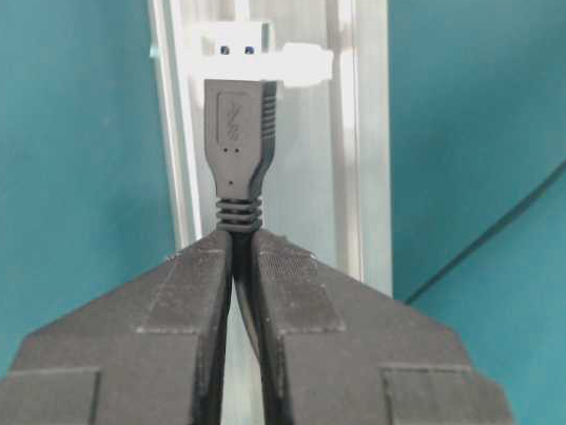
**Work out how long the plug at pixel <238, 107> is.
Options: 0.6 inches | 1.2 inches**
1.2 inches

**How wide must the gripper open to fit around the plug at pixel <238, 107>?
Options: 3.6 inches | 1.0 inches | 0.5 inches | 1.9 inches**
0.5 inches

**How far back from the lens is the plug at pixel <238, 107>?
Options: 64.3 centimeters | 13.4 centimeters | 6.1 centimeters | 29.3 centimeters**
13.4 centimeters

